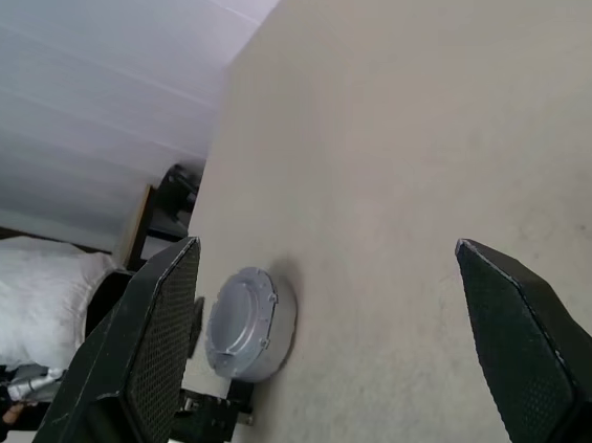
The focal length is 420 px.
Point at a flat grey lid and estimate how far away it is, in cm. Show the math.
Location: (243, 323)
Edge pixels: (236, 379), (267, 271)
Size in pixels = sqrt((267 - 236)**2 + (379 - 271)**2) = 112 px
Real size ~ 8.1 cm
Distance = focal length * real size / size in pixels = 420 * 8.1 / 112 = 30.4 cm
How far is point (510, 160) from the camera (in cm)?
18.7
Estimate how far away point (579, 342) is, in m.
0.068
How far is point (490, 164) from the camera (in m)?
0.197
